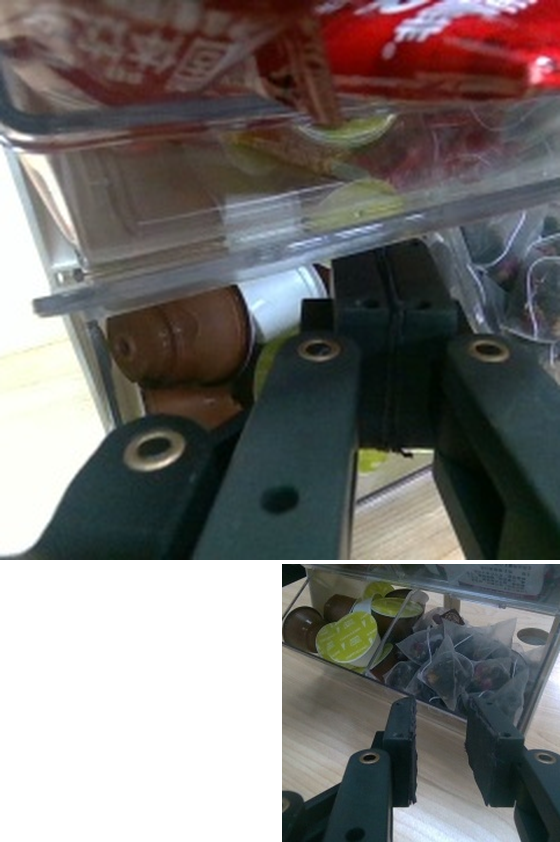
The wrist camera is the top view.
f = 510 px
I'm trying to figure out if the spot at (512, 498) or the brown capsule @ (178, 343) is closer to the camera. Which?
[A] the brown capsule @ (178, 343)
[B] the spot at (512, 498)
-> [B]
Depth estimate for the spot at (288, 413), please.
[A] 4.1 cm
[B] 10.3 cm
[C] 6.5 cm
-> [C]
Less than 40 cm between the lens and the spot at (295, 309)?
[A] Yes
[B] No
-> [A]
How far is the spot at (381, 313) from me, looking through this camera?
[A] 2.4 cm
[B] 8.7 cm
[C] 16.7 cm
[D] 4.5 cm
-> [B]
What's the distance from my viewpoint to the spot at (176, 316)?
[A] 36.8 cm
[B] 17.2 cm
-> [B]
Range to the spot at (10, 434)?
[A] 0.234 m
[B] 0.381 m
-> [A]
